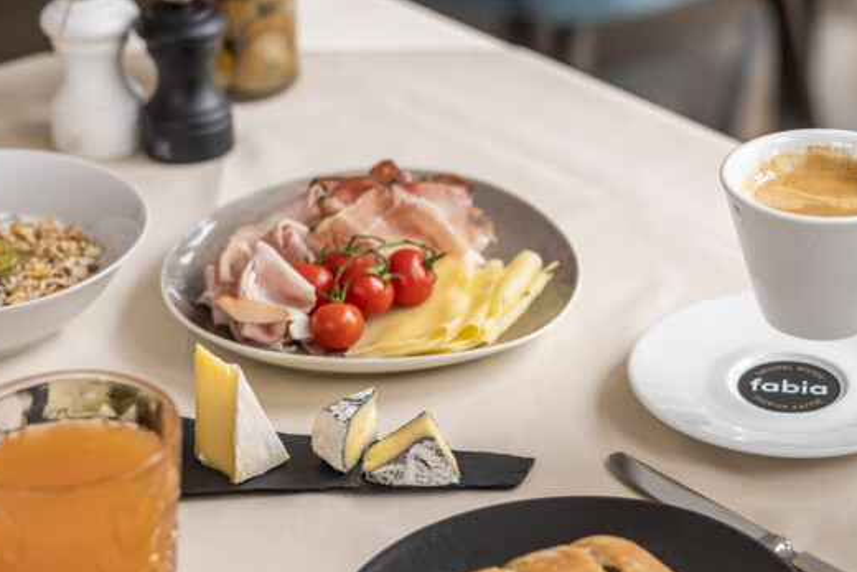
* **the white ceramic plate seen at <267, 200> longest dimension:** 21.8cm
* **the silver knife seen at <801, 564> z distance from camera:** 89.7cm
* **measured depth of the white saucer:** 102.0cm
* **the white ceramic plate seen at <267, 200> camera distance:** 117.1cm
